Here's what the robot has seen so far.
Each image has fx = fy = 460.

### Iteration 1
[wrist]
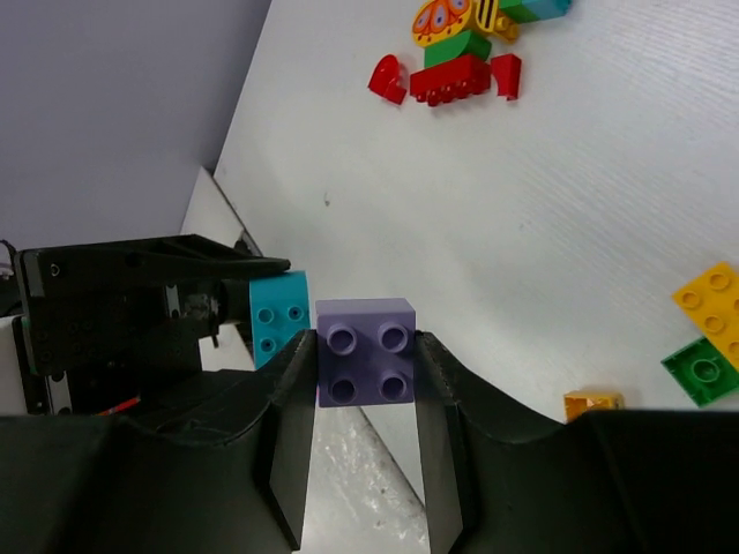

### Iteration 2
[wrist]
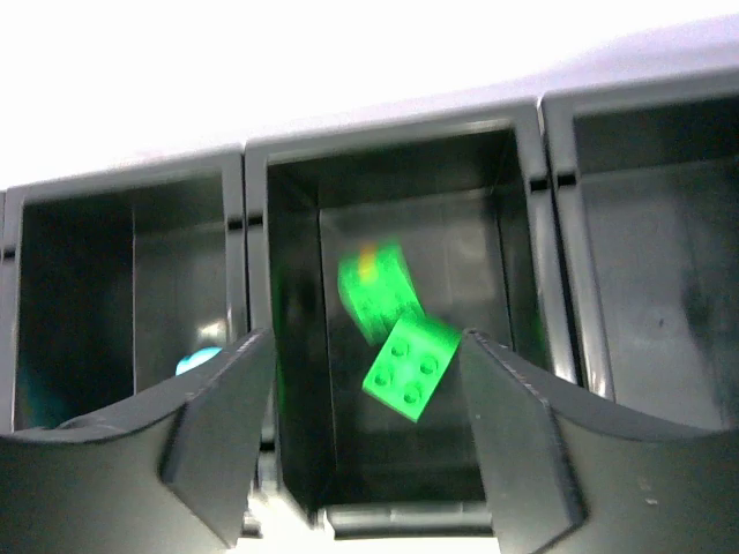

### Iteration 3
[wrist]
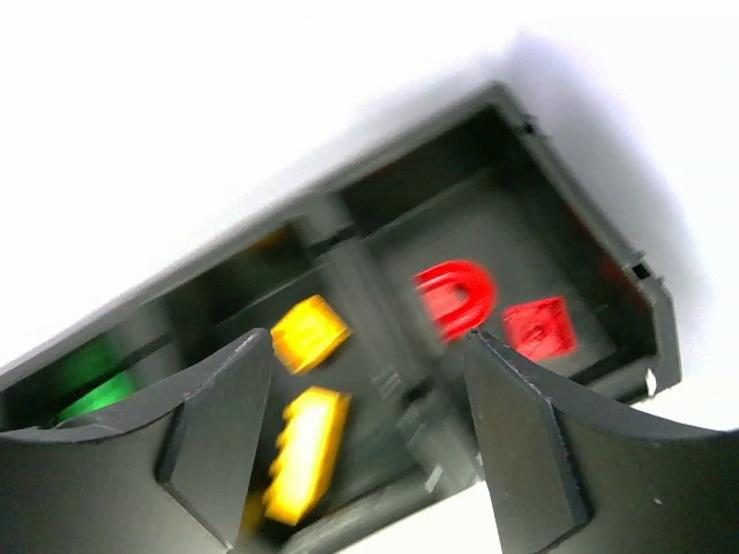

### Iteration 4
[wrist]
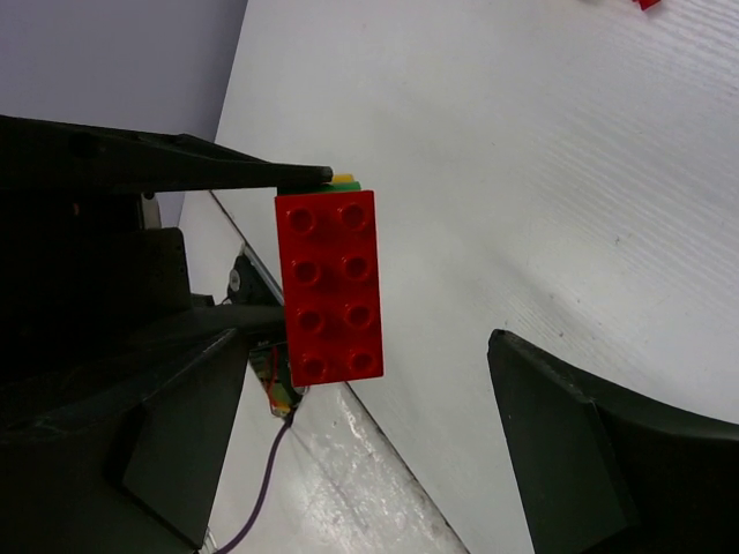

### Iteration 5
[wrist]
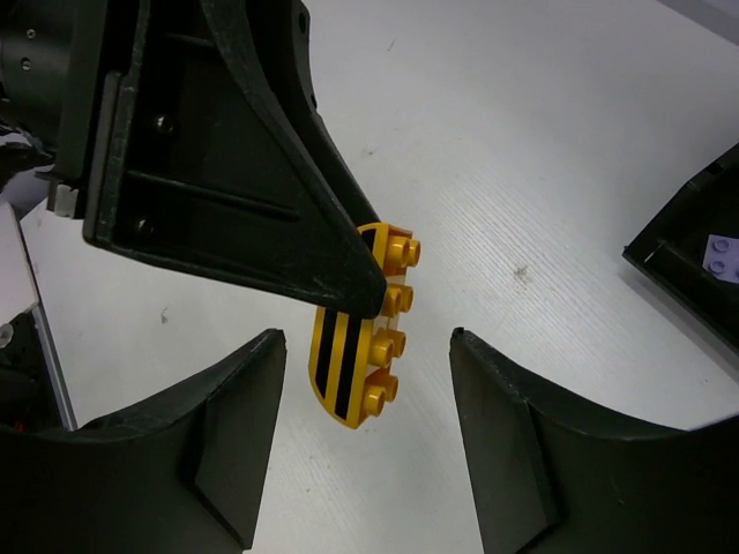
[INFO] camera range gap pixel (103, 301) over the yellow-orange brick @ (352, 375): 15in.
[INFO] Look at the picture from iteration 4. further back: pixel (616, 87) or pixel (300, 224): Pixel (616, 87).
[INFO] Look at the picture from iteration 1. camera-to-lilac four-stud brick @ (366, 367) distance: 6in.
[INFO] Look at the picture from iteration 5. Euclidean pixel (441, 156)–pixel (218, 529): 15in.
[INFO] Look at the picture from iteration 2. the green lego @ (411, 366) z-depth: 9in.
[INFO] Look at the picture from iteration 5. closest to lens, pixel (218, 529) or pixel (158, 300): Pixel (218, 529).
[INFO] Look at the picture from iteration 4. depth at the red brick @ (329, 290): 6in.
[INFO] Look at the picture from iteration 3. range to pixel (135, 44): 7in.
